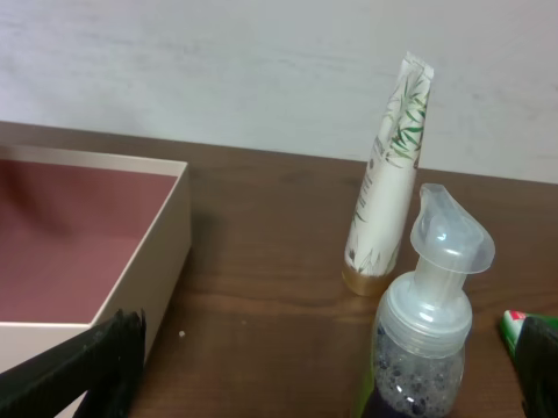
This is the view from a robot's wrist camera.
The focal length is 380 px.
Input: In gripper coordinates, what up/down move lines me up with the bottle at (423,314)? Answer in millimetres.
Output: 41 mm down
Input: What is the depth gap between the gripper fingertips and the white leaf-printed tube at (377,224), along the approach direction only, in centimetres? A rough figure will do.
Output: 21 cm
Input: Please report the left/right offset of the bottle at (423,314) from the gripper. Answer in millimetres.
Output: 41 mm right
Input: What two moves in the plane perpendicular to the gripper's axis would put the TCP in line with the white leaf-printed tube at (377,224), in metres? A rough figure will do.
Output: 0.04 m right, 0.07 m down
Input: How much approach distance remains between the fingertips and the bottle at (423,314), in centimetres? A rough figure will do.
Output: 6 cm
